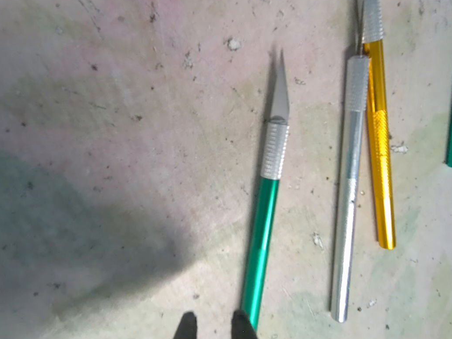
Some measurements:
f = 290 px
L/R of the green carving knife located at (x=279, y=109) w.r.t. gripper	Right.
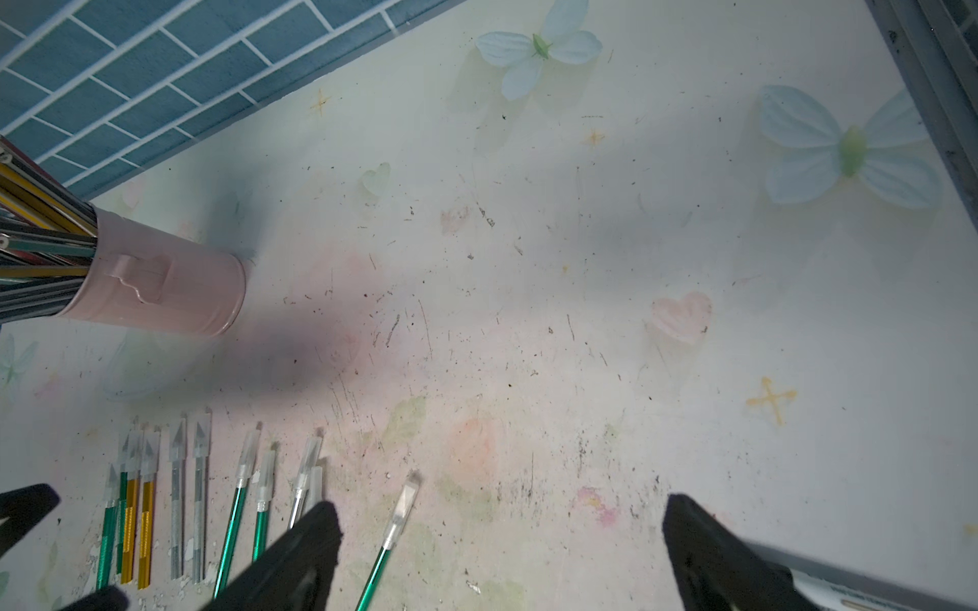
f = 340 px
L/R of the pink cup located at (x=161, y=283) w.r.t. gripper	Left.
